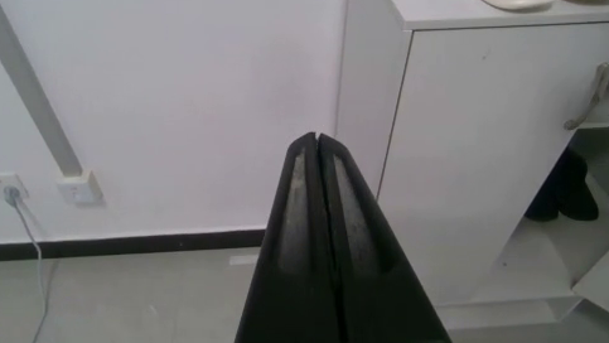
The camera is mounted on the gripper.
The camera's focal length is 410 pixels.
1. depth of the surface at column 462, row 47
The depth is 18.5 inches.
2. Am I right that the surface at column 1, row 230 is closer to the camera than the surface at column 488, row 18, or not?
No.
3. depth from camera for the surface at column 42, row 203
That's 38.6 inches.
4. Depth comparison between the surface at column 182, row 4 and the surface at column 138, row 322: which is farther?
The surface at column 138, row 322 is the farther one.
